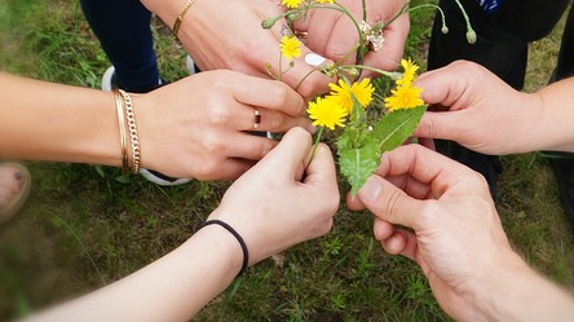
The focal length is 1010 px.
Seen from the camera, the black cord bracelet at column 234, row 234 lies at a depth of 90.7 cm.
